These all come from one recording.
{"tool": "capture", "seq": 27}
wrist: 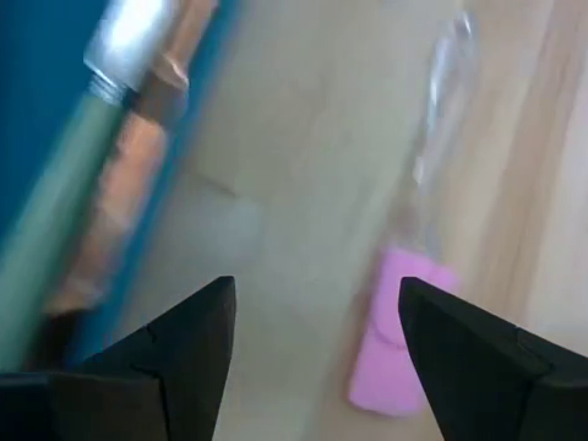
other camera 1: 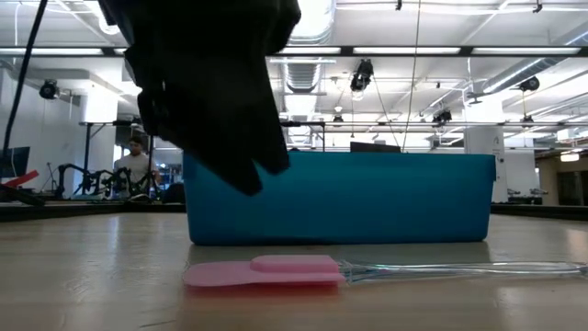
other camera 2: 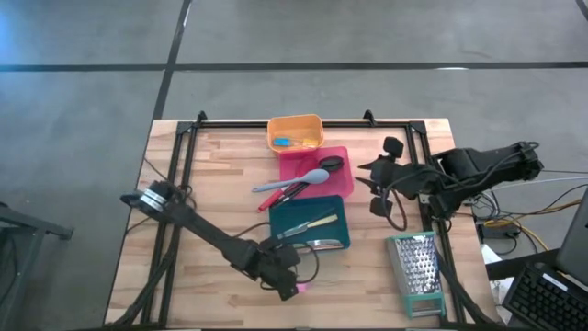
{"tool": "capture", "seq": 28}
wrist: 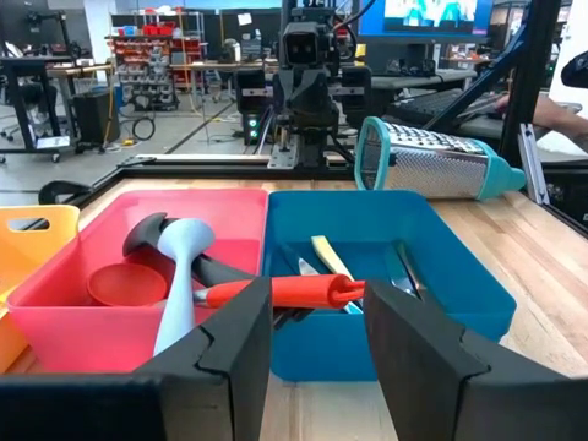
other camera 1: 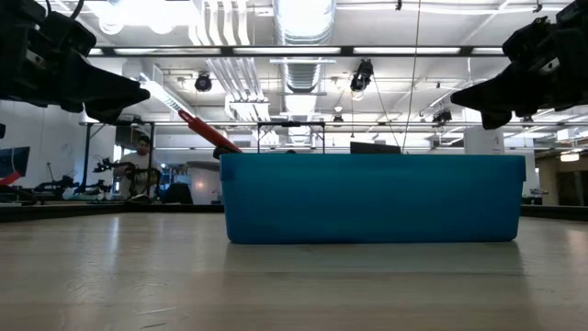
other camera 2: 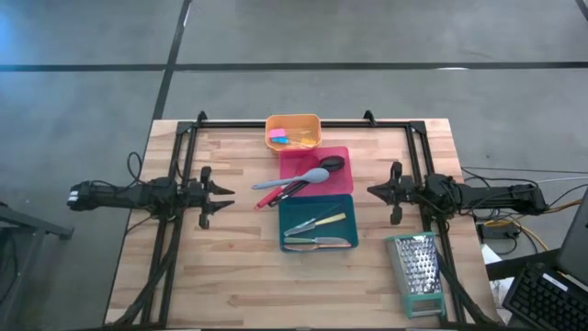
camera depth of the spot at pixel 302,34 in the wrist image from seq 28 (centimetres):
49.2
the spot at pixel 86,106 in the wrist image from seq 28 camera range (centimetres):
321.4
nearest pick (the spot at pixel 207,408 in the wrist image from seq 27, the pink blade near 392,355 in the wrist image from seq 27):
spot at pixel 207,408 in the wrist image from seq 27
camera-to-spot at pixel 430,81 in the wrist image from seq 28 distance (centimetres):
117.7
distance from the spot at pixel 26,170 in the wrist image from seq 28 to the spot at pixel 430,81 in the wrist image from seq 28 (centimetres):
272.9
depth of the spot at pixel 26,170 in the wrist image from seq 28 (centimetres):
269.3
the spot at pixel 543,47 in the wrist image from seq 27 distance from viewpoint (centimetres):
21.6
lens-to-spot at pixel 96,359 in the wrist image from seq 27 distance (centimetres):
6.1
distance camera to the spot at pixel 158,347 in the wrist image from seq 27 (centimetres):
6.5
